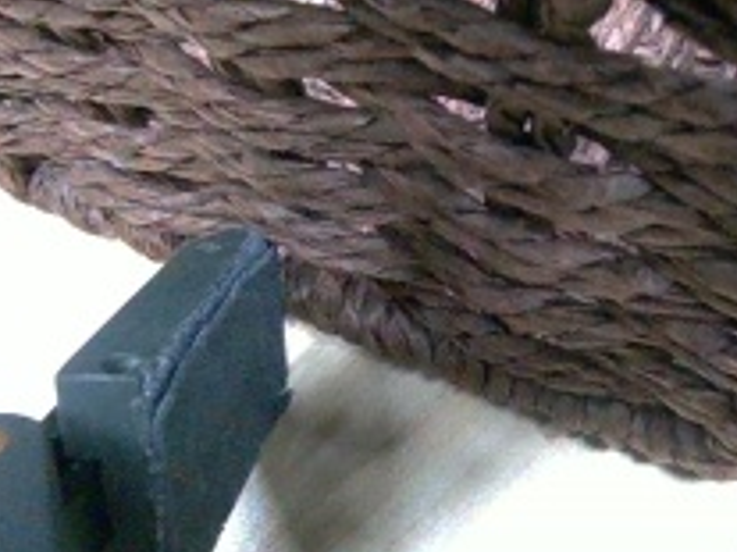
Depth comparison between point 578,336 and point 318,293: which is farther? Use a full sentence. Depth comparison of point 578,336 and point 318,293: the farther is point 318,293.
Between point 258,211 and point 710,357, which is nearer the lens? Use a full sentence. Of point 710,357 and point 258,211, the shallower in depth is point 710,357.
What is the true 3D distance from point 439,525 to point 290,233 (cm)? Use a full sentence. Point 439,525 and point 290,233 sit about 4.1 centimetres from each other.
